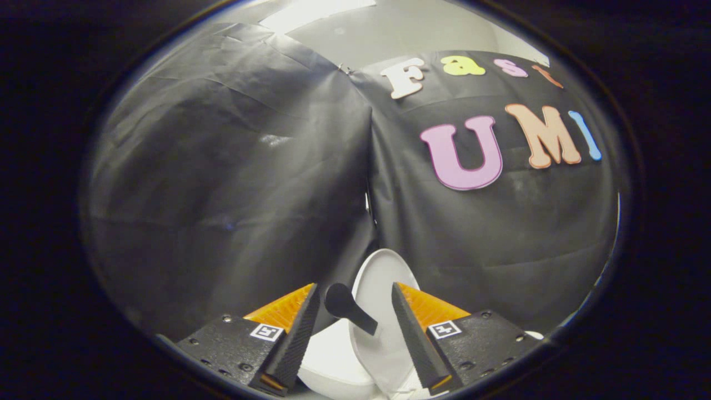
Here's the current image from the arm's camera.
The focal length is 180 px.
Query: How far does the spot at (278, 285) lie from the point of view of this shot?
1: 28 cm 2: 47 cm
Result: 1: 28 cm
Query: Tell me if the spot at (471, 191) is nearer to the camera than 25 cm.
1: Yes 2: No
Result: 2: No
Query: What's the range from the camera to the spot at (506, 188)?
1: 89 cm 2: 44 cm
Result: 2: 44 cm
